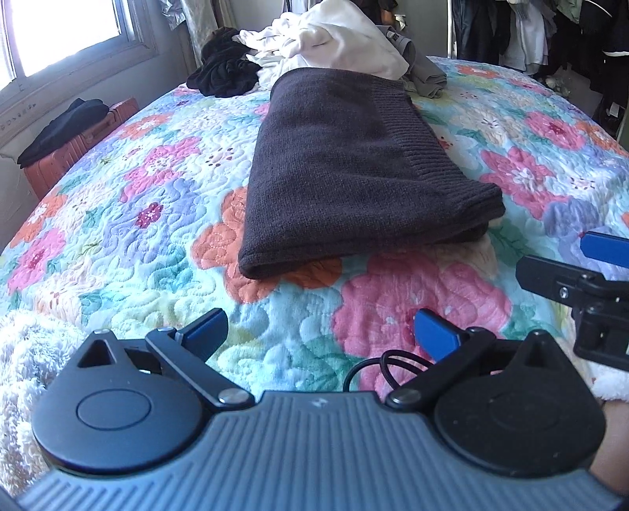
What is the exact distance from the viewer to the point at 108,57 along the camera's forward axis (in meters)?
0.872

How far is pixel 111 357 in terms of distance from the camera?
7.2cm

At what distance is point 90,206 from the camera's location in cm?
39.3

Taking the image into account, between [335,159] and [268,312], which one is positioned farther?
[335,159]

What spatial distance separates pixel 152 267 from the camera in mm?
285

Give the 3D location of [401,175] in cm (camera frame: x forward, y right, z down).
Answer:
(27.2, 8.0, -6.6)

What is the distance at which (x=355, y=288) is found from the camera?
24.6 centimetres

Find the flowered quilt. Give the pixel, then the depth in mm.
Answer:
(130, 204), 382 mm

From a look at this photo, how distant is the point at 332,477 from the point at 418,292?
0.217 metres

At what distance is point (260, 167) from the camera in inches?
11.80

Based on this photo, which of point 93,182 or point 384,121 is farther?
point 93,182

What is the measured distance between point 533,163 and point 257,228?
1.400ft

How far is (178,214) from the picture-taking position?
13.66 inches

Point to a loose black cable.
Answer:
(384, 364)

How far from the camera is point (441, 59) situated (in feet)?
2.982

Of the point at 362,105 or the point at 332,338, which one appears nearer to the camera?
the point at 332,338

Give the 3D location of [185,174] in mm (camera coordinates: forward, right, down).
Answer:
(411, -203, -107)

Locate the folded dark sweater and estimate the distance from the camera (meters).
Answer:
(354, 165), 0.275 meters

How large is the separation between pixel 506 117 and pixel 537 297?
45.2cm

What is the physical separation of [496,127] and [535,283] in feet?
1.507
